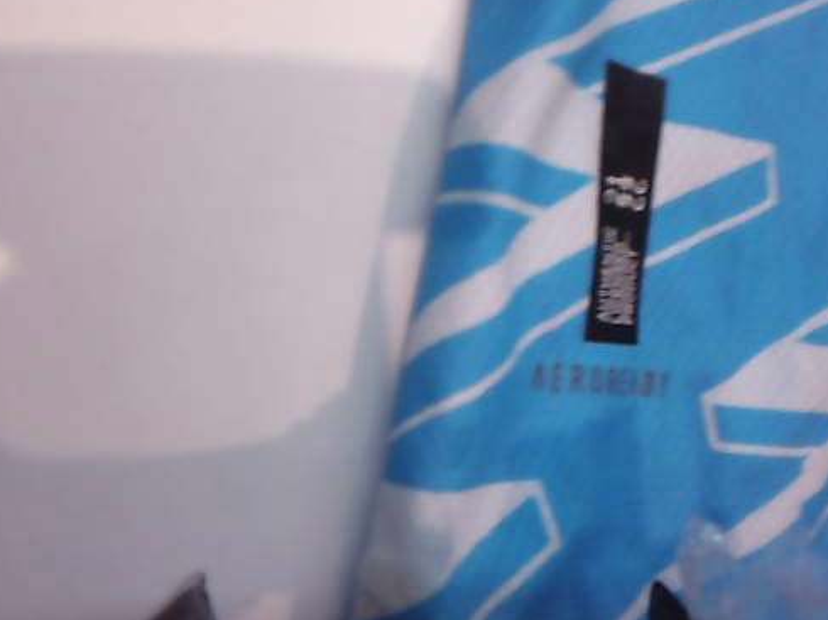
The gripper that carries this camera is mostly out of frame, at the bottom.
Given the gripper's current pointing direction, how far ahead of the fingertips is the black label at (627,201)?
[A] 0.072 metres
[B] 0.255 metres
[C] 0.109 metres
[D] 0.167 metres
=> A
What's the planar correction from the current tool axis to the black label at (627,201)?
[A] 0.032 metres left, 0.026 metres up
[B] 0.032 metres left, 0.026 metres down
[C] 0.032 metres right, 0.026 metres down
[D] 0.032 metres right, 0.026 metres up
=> D
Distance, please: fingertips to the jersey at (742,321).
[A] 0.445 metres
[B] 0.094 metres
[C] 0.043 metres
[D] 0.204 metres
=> B
